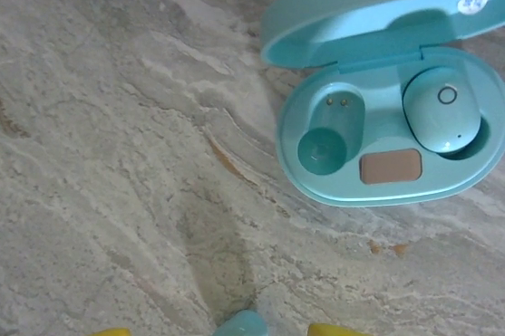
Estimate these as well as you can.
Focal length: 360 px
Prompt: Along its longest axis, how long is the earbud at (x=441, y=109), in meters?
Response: I'd put the earbud at (x=441, y=109) at 0.021 meters.

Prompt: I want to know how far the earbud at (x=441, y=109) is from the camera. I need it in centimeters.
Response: I'd say 8.6 centimeters.

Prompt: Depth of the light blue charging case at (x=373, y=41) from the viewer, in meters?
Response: 0.095 meters from the camera.

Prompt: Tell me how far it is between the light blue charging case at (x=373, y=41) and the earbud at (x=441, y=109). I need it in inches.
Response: Around 1.0 inches, point to point.

